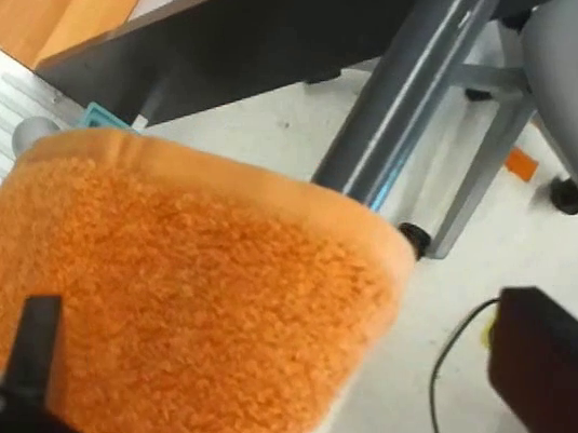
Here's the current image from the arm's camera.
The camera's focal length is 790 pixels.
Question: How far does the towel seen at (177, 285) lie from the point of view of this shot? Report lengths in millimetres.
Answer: 218 mm

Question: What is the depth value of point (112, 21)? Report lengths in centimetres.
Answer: 67.8 cm

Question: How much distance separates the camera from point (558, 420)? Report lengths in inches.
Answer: 5.4 in

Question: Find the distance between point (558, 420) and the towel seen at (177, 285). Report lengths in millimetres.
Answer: 110 mm

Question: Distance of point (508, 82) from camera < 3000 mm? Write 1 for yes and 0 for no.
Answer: 1

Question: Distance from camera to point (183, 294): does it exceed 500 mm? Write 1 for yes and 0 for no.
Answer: 0

